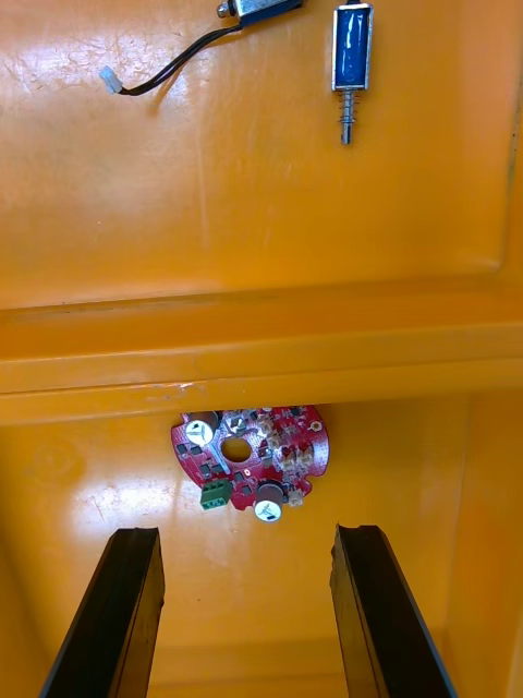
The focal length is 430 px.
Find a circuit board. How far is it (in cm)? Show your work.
Position in the image: (286, 449)
Endpoints: (181, 465), (328, 452)
Span in pixels = √((328 − 181)² + (465 − 452)²) = 148 px
Real span ≈ 8.8 cm
Distance = focal length × real span ÷ span in pixels = 430 × 8.8 ÷ 148 = 25.6 cm
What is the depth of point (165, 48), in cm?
19.0
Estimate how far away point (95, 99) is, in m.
0.197
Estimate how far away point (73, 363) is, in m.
0.172
